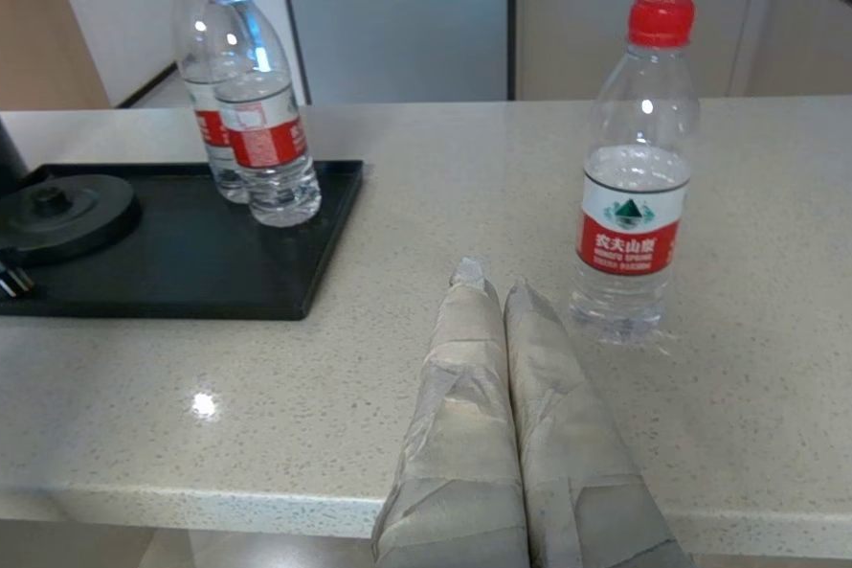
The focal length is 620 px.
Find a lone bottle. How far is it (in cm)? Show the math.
Location: (631, 182)
Edge pixels: (585, 162), (689, 178)
Apparent size = √((689 - 585)² + (178 - 162)²) = 105 px
Real size ≈ 5.8 cm
Depth = focal length × real size / apparent size = 620 × 5.8 / 105 = 34.2 cm
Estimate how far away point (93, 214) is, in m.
0.554
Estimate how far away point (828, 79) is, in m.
1.279
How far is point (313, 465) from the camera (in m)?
0.358
